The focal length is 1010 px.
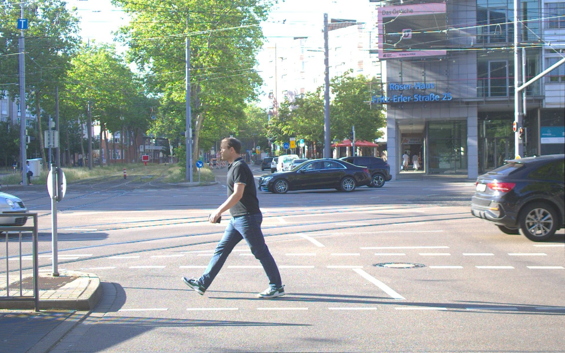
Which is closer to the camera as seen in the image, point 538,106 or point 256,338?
point 256,338

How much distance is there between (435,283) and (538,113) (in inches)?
2235

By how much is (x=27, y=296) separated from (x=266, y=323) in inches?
96.0

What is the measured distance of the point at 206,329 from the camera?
9172mm

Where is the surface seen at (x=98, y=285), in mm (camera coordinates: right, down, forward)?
(-2077, 1273, 11486)

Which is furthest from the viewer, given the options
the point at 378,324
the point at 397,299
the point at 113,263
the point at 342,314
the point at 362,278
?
the point at 113,263

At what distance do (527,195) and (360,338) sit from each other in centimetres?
1005

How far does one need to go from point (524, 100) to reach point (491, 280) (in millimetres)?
51060

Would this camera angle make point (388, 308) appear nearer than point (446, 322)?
No

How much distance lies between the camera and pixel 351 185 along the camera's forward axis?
45.0m

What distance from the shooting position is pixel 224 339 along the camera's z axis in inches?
336

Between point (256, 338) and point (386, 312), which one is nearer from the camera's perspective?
point (256, 338)

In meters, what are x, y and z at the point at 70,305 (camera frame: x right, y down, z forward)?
(-2.12, 1.33, 10.14)

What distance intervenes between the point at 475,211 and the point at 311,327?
9311mm

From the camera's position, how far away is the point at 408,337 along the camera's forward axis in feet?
28.6

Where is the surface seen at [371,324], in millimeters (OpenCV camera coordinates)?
(844, 1396, 9319)

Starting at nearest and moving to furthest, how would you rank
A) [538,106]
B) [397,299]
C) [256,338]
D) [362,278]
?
[256,338]
[397,299]
[362,278]
[538,106]

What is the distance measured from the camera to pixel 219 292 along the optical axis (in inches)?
436

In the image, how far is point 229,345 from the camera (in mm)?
8305

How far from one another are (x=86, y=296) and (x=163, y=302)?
0.88 metres

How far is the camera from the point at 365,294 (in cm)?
1153

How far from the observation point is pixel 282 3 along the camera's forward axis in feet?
242

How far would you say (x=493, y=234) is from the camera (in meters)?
19.4
